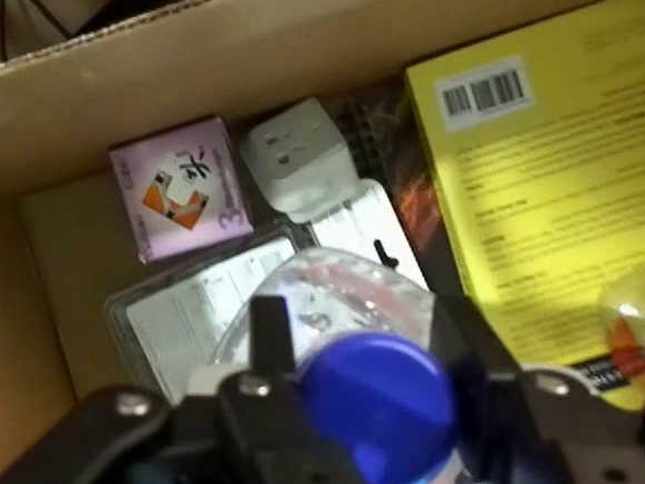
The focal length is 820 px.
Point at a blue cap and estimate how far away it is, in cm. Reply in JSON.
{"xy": [374, 388], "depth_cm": 14.5}
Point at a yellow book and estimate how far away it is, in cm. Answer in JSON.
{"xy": [562, 108], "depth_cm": 42.8}
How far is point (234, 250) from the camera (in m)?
0.463
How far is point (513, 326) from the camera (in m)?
0.436
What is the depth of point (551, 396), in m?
0.124
